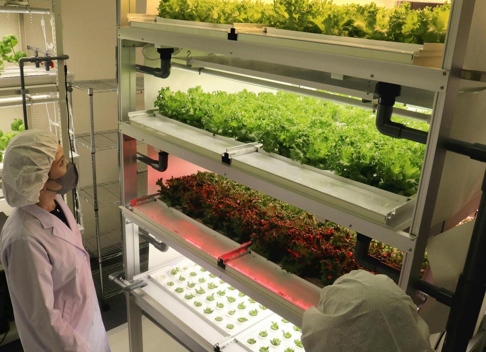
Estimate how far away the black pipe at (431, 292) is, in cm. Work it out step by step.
Endpoints: (414, 282), (452, 300)
True size ~ 16.4 cm
Apparent size = sqrt((452 - 414)**2 + (300 - 282)**2) = 42 px
Focal length ~ 420 px
Distance = focal length * true size / apparent size = 420 * 16.4 / 42 = 164.0 cm
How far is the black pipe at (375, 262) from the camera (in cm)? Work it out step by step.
Endpoints: (356, 236), (397, 283)
True size ~ 27.4 cm
Apparent size = sqrt((397 - 356)**2 + (283 - 236)**2) = 62 px
Distance = focal length * true size / apparent size = 420 * 27.4 / 62 = 185.6 cm
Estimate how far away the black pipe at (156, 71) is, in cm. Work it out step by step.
Endpoints: (135, 65), (171, 65)
True size ~ 24.1 cm
Apparent size = 171 - 135 = 36 px
Distance = focal length * true size / apparent size = 420 * 24.1 / 36 = 281.2 cm
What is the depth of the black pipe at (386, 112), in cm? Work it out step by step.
Endpoints: (399, 85), (399, 139)
True size ~ 21.4 cm
Apparent size = 139 - 85 = 54 px
Distance = focal length * true size / apparent size = 420 * 21.4 / 54 = 166.4 cm
